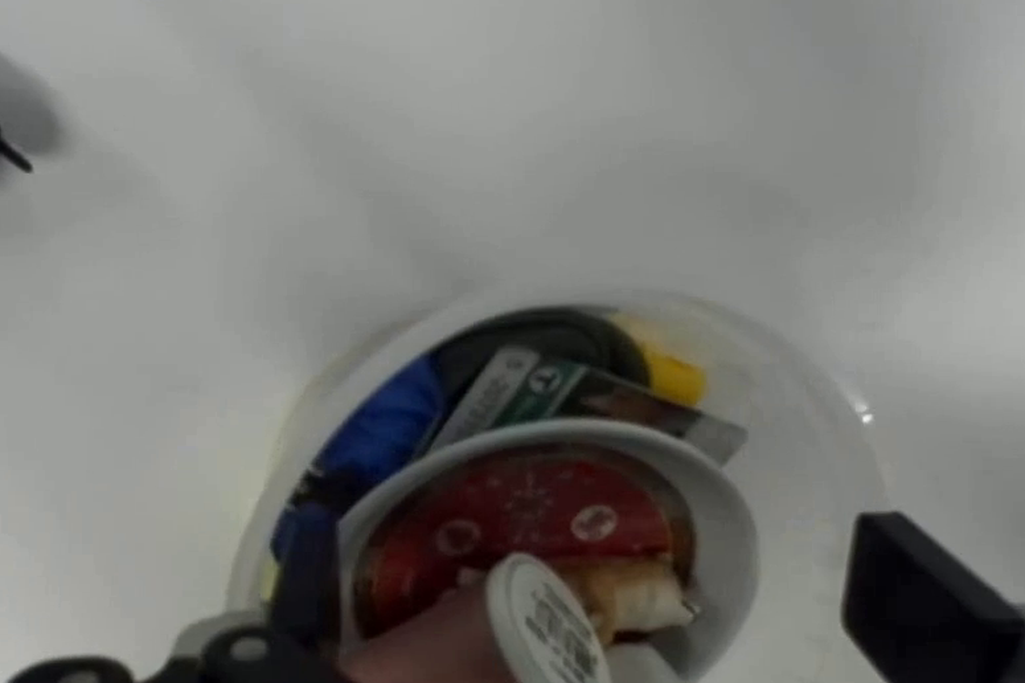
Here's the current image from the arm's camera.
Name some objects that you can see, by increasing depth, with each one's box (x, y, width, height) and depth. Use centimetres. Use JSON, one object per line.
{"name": "blue plastic object", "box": [271, 357, 175, 202], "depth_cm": 19.9}
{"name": "black round object", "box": [431, 307, 218, 94], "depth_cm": 20.9}
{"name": "yellow plastic object", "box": [612, 315, 96, 91], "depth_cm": 22.1}

